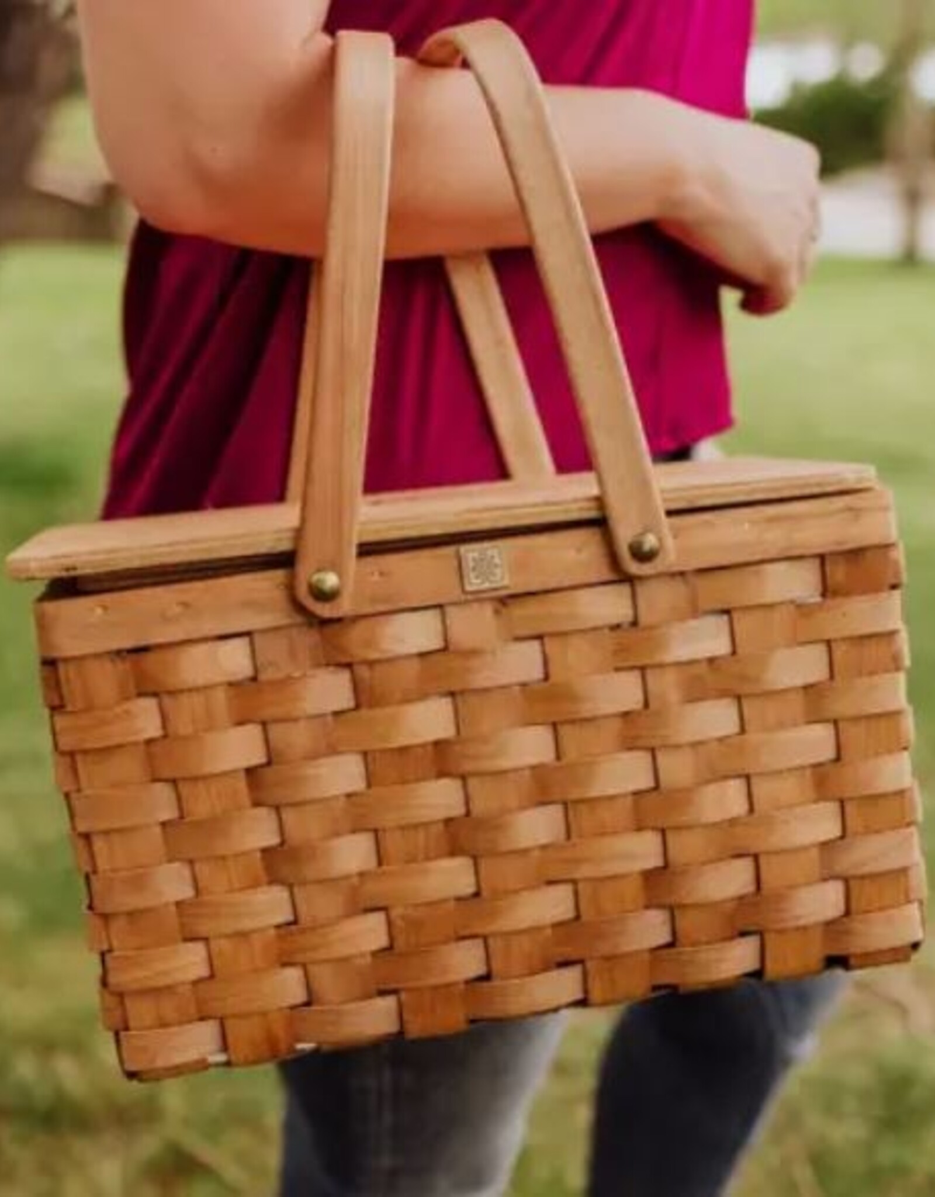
What's the distance to the woven wicker basket seen at (x=478, y=691) from the camera position, in feet?
4.9 ft
What's the distance to the basket lid seen at (x=413, y=517) from the camera position, in feet?
4.8 ft
What's the distance to the spot at pixel (x=415, y=719) from the camera position, in feet?
4.8 ft
What's the distance to the spot at pixel (x=207, y=653) from the camera position, in feet?
4.8 ft
What's the distance to the spot at pixel (x=287, y=346) from the camera position, in feet?
5.2 ft
What's the distance to the spot at pixel (x=338, y=357) from the camera position, in feet?
4.7 ft
Estimate the true distance between the spot at pixel (x=415, y=719) and the basket lid seen at (x=413, y=517). Report lengths in feet.
0.3 ft
Find the real distance, not the image one, between the spot at pixel (x=338, y=357) and the woven wicker basket seen at (x=478, y=691). Report lengths in feet.
0.5 ft
